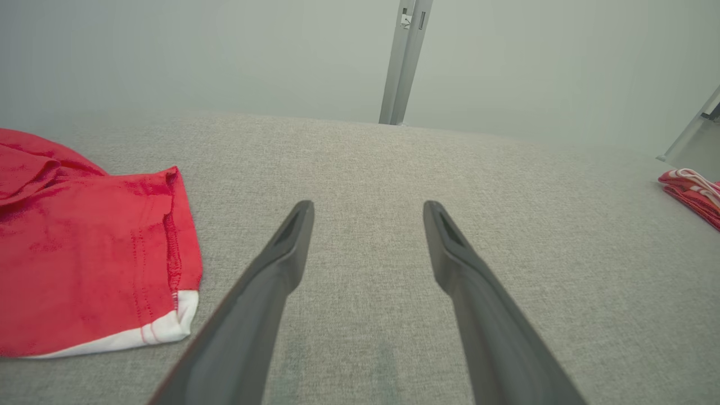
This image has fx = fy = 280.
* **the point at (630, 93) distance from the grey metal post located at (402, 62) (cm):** 67.2
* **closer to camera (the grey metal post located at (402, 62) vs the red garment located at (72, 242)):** red garment
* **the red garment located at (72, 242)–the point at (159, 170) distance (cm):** 9.2
